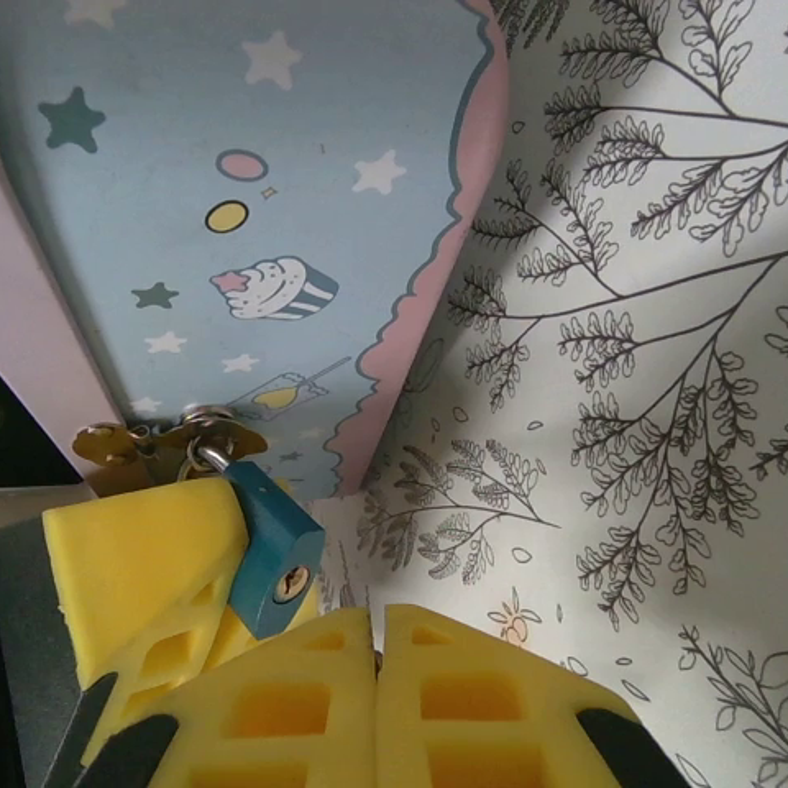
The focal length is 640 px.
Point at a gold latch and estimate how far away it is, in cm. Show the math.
Position in the image: (105, 444)
Edge pixels: (74, 442), (252, 430)
Apparent size = sqrt((252 - 74)^2 + (442 - 430)^2) = 178 px
Real size ≈ 3.5 cm
Distance from the camera = focal length * real size / apparent size = 640 * 3.5 / 178 = 12.6 cm
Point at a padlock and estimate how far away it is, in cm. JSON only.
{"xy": [281, 562], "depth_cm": 11.2}
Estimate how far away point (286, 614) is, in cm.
12.3
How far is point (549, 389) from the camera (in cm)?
12.2
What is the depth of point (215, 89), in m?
0.066
